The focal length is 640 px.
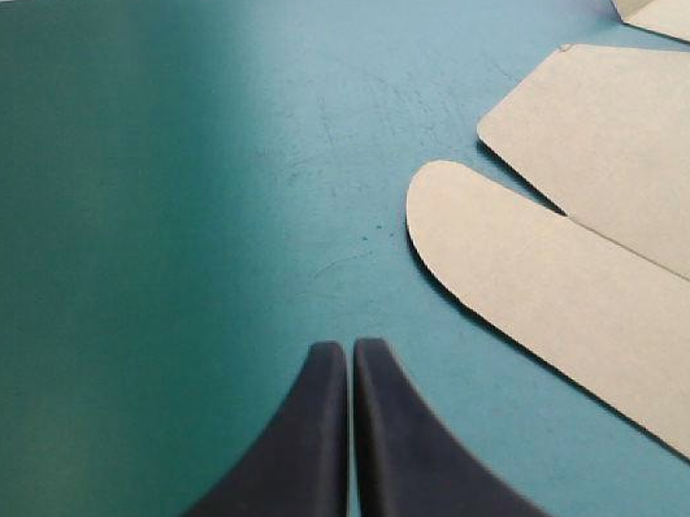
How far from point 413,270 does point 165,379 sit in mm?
134

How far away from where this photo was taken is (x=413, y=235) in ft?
1.157

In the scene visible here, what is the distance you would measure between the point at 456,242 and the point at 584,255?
66 millimetres

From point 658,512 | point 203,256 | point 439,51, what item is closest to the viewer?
point 658,512

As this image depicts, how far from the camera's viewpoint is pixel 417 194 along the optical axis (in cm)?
38.0

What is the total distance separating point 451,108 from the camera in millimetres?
453

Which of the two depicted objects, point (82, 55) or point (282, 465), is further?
point (82, 55)

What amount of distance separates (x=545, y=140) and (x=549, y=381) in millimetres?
187

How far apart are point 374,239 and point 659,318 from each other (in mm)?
145

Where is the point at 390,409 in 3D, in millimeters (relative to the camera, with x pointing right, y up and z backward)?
(6, -21, -91)

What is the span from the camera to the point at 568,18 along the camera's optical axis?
55.1cm

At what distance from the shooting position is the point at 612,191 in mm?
376

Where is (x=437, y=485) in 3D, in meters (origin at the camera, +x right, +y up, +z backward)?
(0.010, -0.025, -0.073)

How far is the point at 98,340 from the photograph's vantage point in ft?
1.033

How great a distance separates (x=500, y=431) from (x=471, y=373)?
3.0cm

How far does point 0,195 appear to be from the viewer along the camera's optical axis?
1.328ft

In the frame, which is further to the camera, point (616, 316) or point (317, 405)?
point (616, 316)

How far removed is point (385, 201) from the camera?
0.381 m

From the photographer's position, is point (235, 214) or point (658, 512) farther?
point (235, 214)

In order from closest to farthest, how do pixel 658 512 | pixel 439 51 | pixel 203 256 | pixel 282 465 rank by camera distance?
pixel 282 465 < pixel 658 512 < pixel 203 256 < pixel 439 51

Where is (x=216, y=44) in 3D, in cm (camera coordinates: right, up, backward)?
(-11.0, 18.4, -54.3)

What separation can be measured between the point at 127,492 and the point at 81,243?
0.530 feet

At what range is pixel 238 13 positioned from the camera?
0.585m
